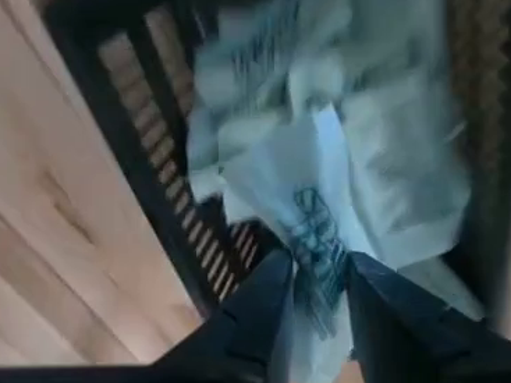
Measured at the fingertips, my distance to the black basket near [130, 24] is 0.092 m.
